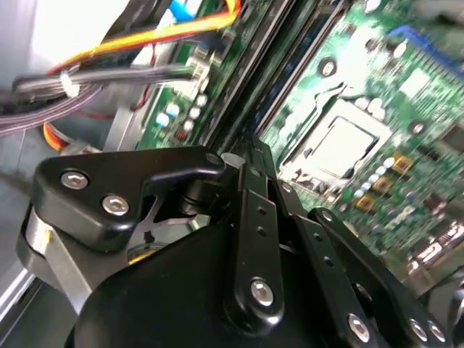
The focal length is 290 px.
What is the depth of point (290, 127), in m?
0.187
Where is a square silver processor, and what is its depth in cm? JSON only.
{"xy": [344, 138], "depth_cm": 18.5}
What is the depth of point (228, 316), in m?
0.063
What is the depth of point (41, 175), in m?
0.071
